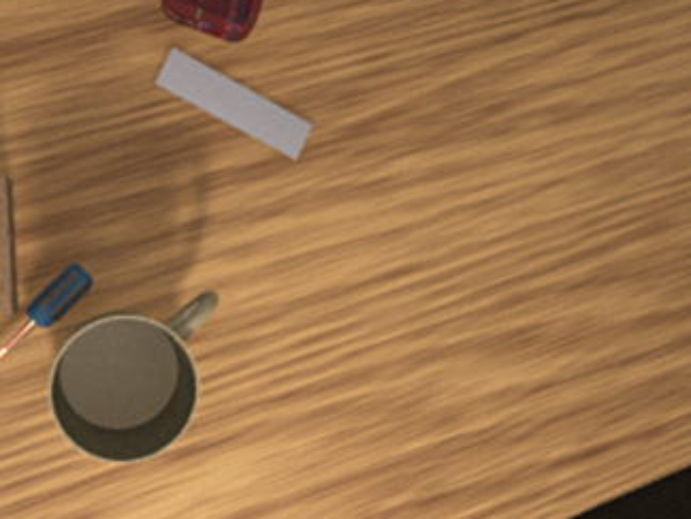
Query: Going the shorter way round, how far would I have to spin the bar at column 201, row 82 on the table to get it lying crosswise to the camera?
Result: 26°
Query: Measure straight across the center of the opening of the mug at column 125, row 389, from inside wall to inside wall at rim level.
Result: 8.1cm
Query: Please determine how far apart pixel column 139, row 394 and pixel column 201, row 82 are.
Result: 22.2cm
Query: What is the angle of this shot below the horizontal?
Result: 72°
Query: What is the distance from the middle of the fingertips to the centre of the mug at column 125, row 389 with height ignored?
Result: 1.5cm
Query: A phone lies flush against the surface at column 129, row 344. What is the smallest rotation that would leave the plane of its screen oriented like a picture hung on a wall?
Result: 90°
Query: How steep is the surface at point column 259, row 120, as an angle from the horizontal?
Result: 0°
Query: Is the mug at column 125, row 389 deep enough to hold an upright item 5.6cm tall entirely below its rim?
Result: Yes
